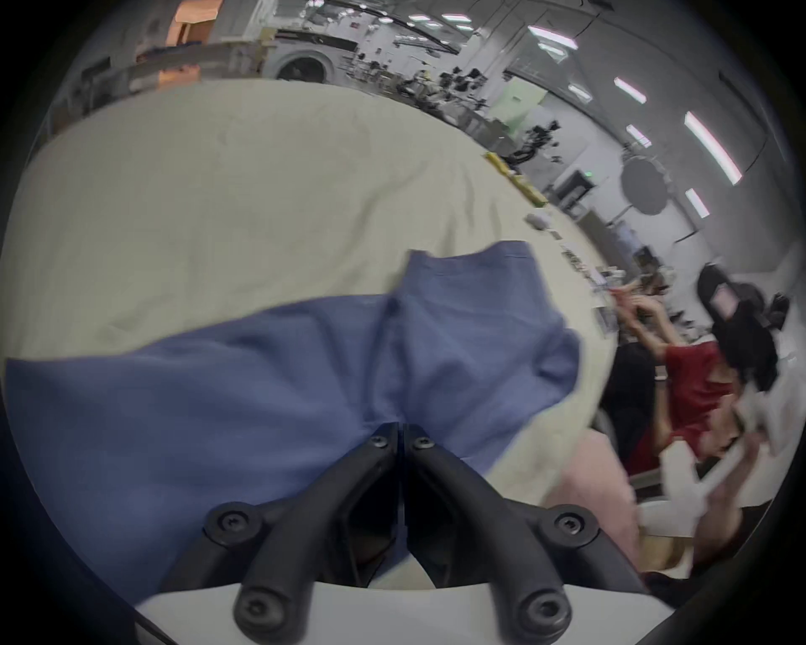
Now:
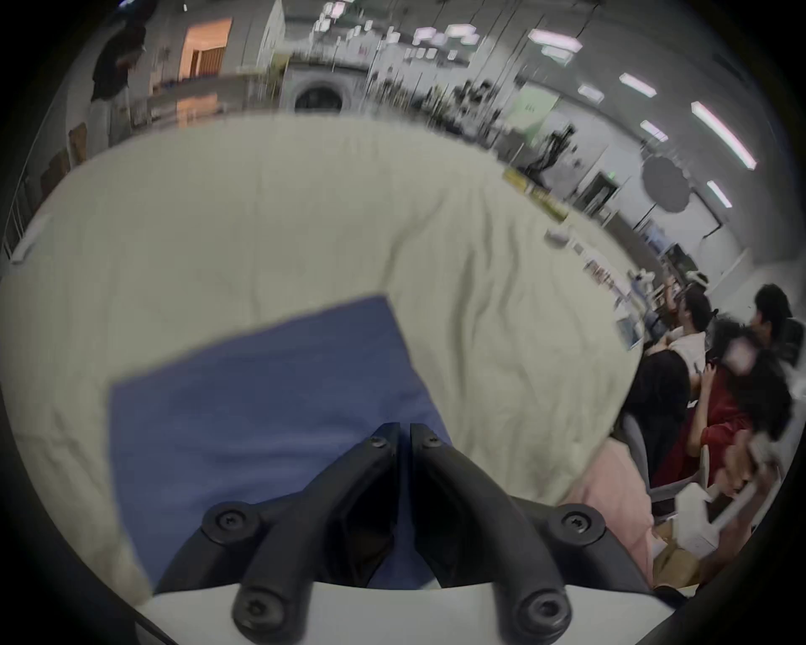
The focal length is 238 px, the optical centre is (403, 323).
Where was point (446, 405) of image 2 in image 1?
hidden
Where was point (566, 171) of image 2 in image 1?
[544, 165]
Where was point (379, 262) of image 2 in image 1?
[347, 218]
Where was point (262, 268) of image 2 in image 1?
[210, 218]
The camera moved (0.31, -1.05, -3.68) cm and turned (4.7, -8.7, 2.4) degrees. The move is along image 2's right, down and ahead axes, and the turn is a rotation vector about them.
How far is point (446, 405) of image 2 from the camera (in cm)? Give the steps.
In image 1: hidden, so can't triangulate
Depth by eye ≈ 18.2 cm
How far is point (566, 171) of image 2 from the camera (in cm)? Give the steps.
In image 1: (544, 165)
Lens distortion: too large to triangulate
Depth by eye ≈ 301.5 cm
